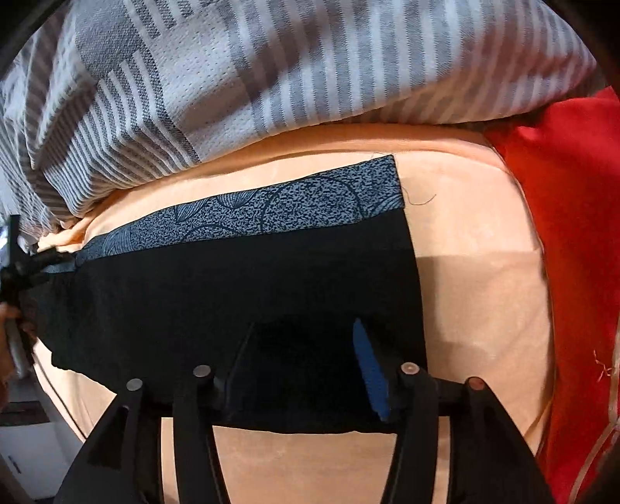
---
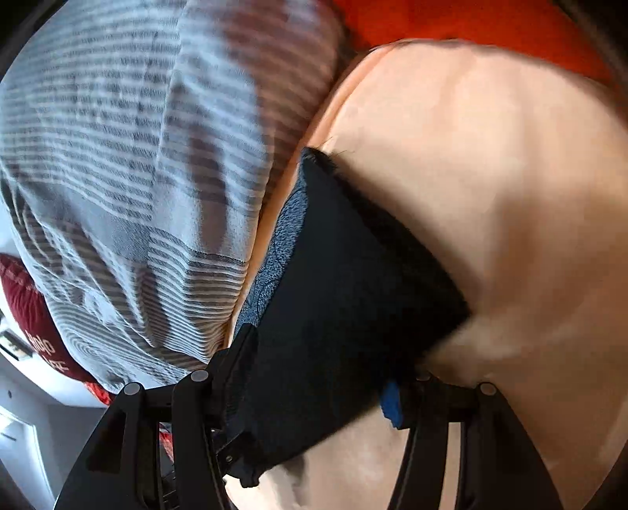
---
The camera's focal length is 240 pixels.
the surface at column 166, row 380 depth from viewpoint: 55 cm
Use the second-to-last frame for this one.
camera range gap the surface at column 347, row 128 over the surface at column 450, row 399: 9 cm
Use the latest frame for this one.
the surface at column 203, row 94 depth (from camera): 13 cm
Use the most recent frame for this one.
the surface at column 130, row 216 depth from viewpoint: 20 cm
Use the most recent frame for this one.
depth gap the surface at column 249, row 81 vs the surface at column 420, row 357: 3 cm
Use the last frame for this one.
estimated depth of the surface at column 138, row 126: 14 cm
